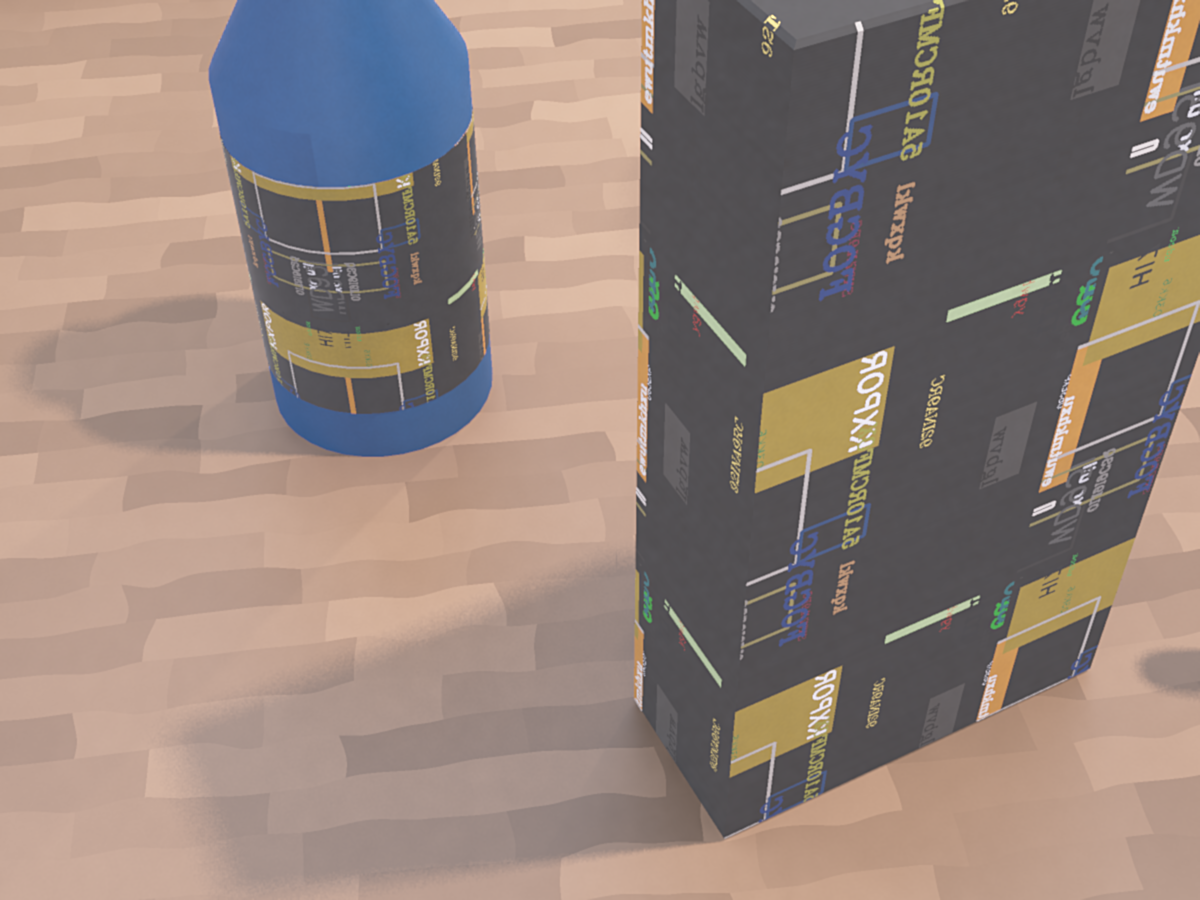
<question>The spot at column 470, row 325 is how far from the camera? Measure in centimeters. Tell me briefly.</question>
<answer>Measured from the camera, the spot at column 470, row 325 is 38.3cm away.</answer>
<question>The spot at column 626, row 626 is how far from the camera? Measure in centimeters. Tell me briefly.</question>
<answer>Measured from the camera, the spot at column 626, row 626 is 35.4cm away.</answer>
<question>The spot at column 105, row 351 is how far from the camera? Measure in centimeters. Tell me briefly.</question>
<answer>Measured from the camera, the spot at column 105, row 351 is 42.3cm away.</answer>
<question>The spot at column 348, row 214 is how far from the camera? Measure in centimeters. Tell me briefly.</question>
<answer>Measured from the camera, the spot at column 348, row 214 is 34.0cm away.</answer>
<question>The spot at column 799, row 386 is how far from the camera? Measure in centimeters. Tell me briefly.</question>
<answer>Measured from the camera, the spot at column 799, row 386 is 23.1cm away.</answer>
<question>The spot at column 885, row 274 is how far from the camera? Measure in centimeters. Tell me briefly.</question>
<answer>Measured from the camera, the spot at column 885, row 274 is 22.4cm away.</answer>
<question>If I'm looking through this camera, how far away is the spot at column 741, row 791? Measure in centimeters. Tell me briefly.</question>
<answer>Measured from the camera, the spot at column 741, row 791 is 30.4cm away.</answer>
